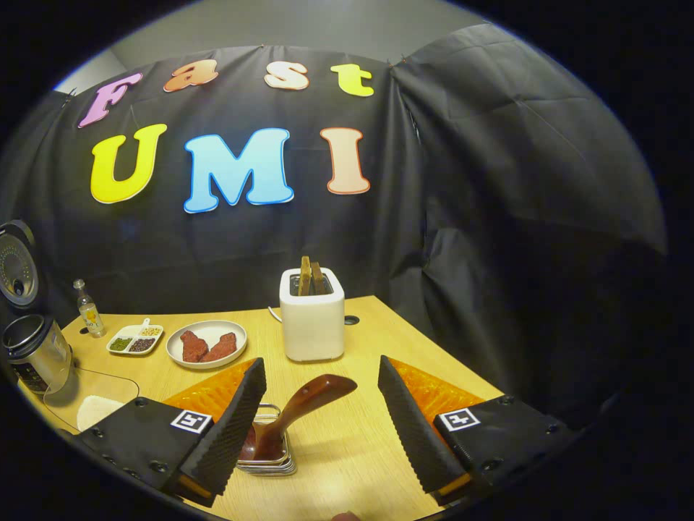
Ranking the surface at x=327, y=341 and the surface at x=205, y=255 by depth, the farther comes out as the surface at x=205, y=255.
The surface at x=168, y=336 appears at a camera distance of 452 millimeters.
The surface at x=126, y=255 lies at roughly 505 millimeters from the camera.
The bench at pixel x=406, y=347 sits 476 millimeters from the camera.
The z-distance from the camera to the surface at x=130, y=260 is 515 millimeters.
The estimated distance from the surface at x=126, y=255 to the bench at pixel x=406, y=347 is 904 millimeters.
